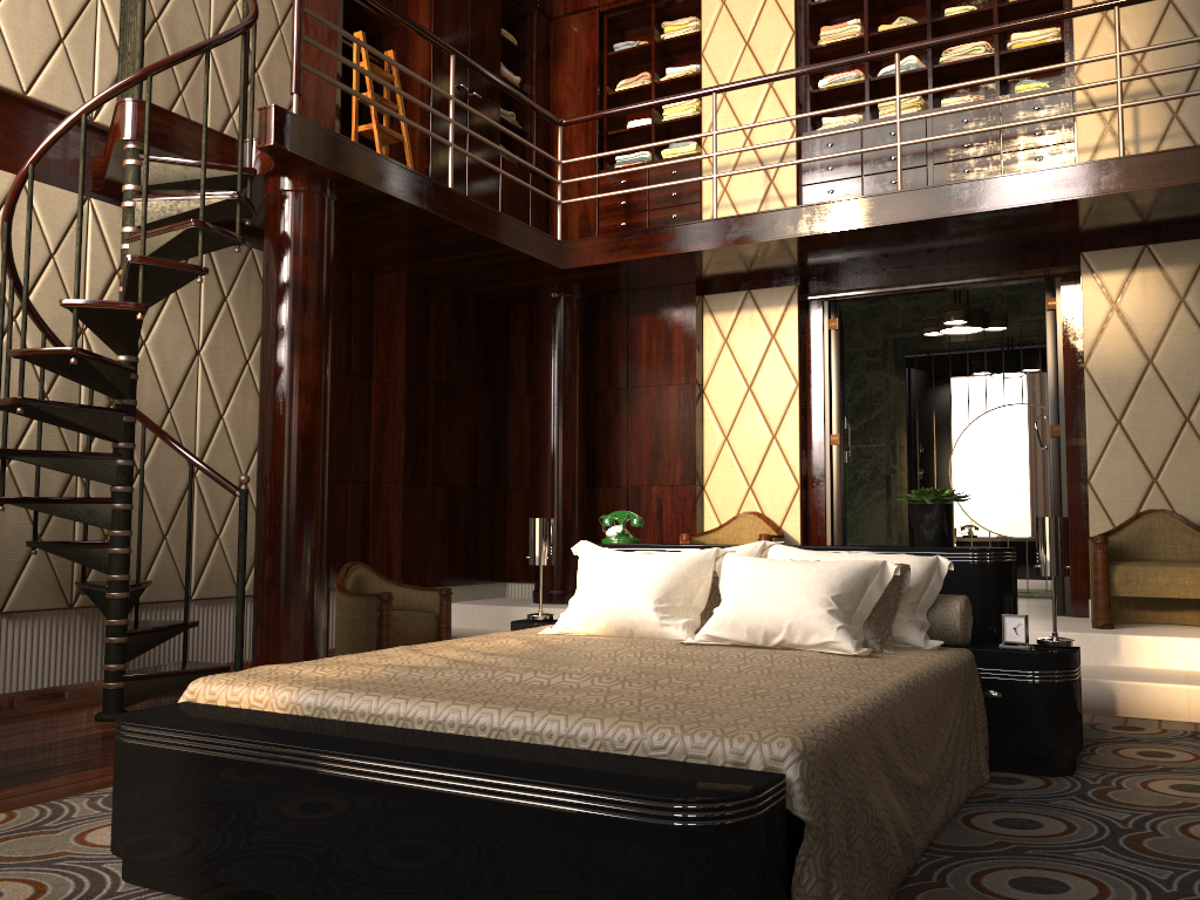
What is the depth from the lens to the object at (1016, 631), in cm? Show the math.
Edges: (1014, 614), (1014, 649)
True size across the view ≈ 10.6 cm
Size in the image = 649 − 614 = 35 px
Focal length ≈ 1040 px
Distance from the camera = focal length × true size / size in the image = 1040 × 10.6 / 35 = 315.0 cm
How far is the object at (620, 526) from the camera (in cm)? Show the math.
Edges: (600, 523), (643, 523)
True size across the view ≈ 17.2 cm
Size in the image = 643 − 600 = 43 px
Distance from the camera = focal length × true size / size in the image = 1040 × 17.2 / 43 = 416.0 cm
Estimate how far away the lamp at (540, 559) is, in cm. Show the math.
Edges: (541, 517), (541, 622)
True size across the view ≈ 40.5 cm
Size in the image = 622 − 517 = 105 px
Distance from the camera = focal length × true size / size in the image = 1040 × 40.5 / 105 = 401.1 cm
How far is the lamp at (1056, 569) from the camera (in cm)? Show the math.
Edges: (1055, 516), (1055, 647)
True size across the view ≈ 39.8 cm
Size in the image = 647 − 516 = 131 px
Distance from the camera = focal length × true size / size in the image = 1040 × 39.8 / 131 = 316.0 cm
